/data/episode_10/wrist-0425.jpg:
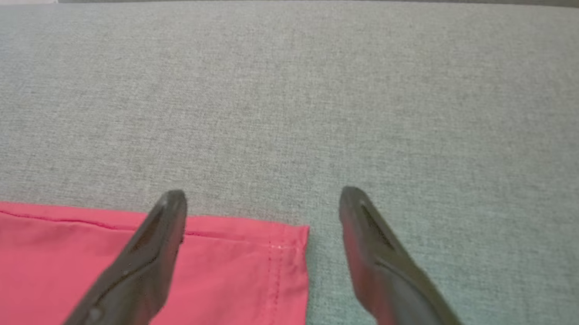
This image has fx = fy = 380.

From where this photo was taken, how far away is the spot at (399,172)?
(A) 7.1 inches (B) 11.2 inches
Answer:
(A)
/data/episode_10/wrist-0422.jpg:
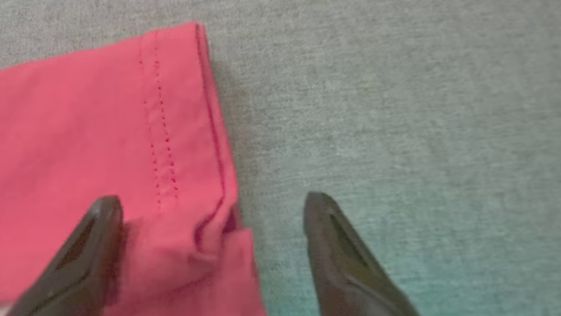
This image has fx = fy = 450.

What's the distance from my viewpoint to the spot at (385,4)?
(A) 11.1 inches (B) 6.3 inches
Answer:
(B)
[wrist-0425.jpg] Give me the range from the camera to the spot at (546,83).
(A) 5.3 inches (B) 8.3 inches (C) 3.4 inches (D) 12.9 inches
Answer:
(B)
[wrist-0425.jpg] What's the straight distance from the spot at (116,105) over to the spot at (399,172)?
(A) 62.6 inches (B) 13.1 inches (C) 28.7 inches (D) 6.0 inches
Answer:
(D)
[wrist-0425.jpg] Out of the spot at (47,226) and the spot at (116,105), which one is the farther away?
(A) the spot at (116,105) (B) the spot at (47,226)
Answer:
(A)
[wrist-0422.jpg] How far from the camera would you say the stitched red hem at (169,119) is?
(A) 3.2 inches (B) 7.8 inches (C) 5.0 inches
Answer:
(C)
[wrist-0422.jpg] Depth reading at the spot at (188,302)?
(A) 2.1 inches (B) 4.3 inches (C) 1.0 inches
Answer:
(B)
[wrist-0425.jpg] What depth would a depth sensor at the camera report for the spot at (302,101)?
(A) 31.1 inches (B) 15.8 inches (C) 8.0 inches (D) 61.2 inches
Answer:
(C)
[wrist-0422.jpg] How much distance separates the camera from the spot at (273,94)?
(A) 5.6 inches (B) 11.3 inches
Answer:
(A)
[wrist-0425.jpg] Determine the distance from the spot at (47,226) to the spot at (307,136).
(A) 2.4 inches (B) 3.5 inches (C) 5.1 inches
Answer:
(C)
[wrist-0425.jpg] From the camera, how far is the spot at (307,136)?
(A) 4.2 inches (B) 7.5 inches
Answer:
(B)
